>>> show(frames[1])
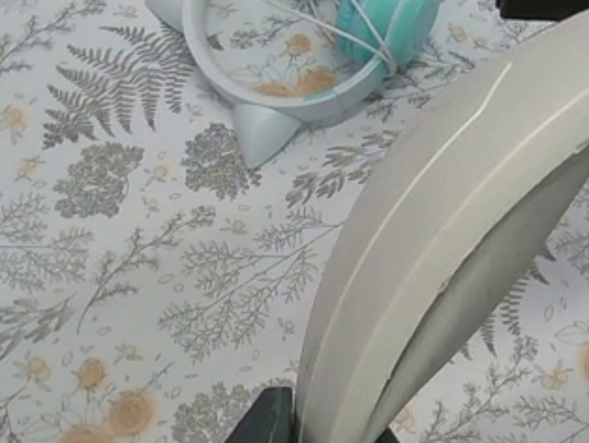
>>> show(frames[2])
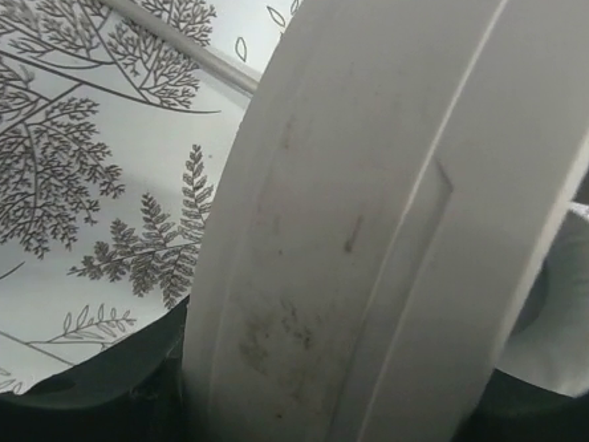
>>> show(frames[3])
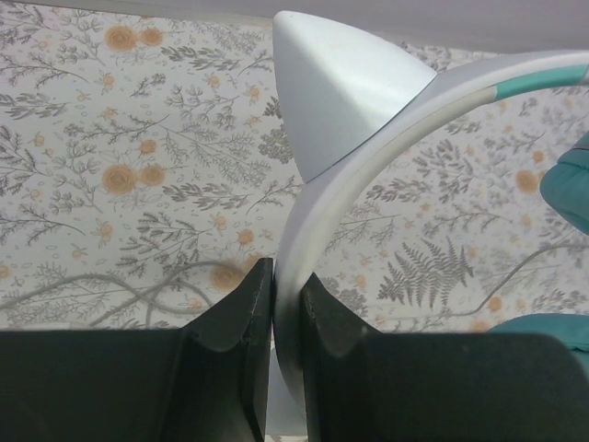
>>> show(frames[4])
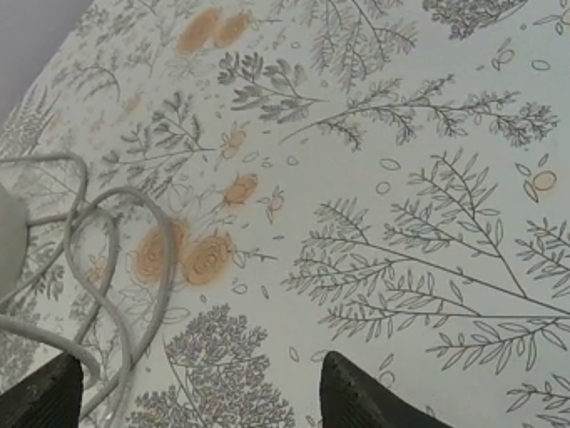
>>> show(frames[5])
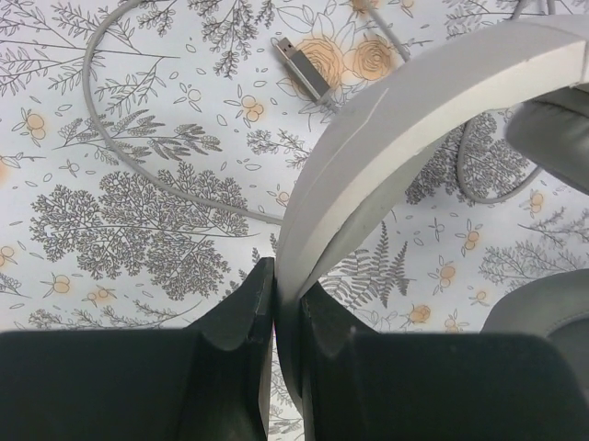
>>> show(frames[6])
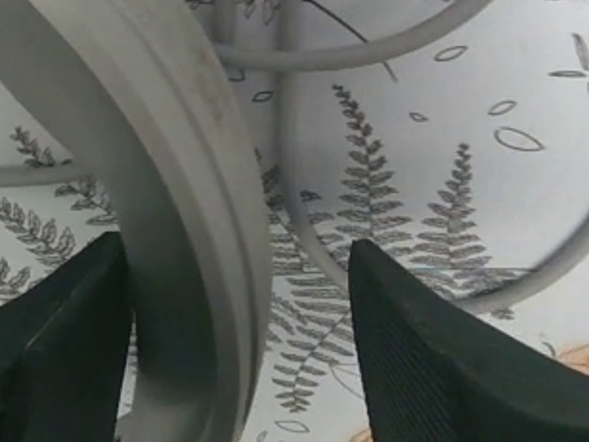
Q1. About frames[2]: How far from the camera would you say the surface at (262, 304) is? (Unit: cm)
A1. 7.0 centimetres

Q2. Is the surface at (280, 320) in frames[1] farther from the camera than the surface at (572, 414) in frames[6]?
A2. Yes

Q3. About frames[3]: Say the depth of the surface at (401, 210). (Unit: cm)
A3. 52.4 centimetres

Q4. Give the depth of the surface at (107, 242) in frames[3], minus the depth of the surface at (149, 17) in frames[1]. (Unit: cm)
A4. -17.3 centimetres

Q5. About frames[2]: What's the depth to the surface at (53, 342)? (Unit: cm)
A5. 16.5 centimetres

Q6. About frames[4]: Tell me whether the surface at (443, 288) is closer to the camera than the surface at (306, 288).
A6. Yes

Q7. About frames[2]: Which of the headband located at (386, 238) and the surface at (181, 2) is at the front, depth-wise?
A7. The headband located at (386, 238)

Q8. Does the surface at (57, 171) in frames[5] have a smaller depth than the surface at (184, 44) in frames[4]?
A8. Yes

